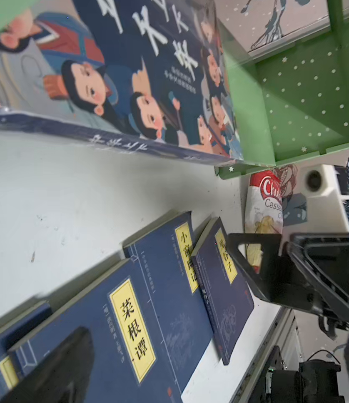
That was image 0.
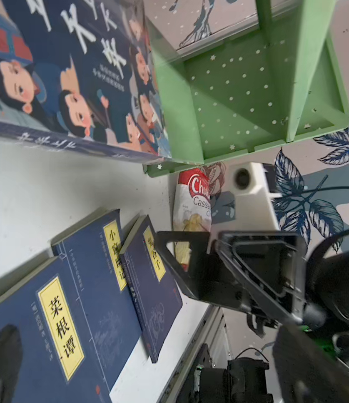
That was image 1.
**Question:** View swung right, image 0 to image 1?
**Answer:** yes

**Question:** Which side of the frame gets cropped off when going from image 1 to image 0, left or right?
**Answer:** right

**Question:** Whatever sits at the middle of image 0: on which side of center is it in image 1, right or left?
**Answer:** left

